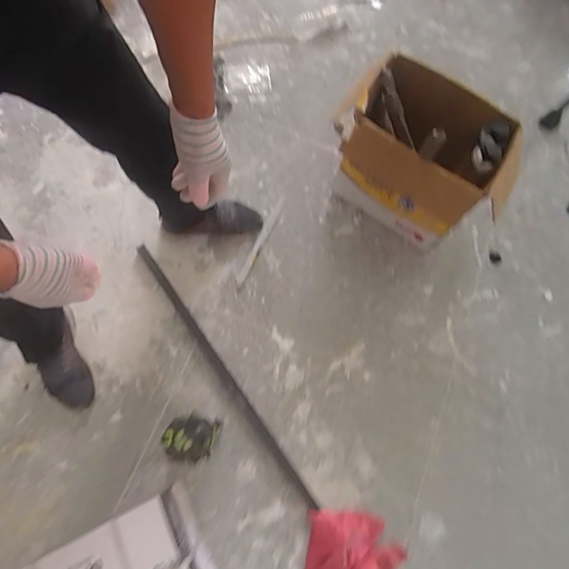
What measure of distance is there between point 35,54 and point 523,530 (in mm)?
1322

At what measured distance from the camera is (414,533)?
3.212 feet

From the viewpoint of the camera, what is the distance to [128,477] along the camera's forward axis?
3.227ft

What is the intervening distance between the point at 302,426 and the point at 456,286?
0.570 m

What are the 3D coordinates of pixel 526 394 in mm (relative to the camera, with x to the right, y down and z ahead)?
(642, 292, 1080)

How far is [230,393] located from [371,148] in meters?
0.707

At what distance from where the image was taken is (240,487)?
968mm

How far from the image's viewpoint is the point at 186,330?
3.560 ft

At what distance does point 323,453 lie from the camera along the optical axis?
100.2cm

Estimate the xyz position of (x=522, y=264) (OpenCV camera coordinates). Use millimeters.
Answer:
(692, -57, 1182)

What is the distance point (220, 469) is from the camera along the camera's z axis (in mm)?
1004

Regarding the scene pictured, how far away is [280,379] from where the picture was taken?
1.064 m

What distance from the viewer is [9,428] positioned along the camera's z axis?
3.295 feet

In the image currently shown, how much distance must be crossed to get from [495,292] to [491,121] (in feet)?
1.485

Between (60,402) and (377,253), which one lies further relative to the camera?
(377,253)

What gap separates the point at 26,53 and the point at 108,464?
873mm

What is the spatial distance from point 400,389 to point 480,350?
0.830 ft

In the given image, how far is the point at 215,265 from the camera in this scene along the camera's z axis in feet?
3.775

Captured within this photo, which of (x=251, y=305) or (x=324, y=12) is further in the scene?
(x=324, y=12)

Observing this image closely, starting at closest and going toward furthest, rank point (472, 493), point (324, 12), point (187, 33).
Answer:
1. point (187, 33)
2. point (472, 493)
3. point (324, 12)

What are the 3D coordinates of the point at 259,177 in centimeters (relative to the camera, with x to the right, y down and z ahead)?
(-7.8, -32.8, 125.3)

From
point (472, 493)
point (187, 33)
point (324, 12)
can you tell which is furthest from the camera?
point (324, 12)

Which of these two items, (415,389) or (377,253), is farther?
(377,253)
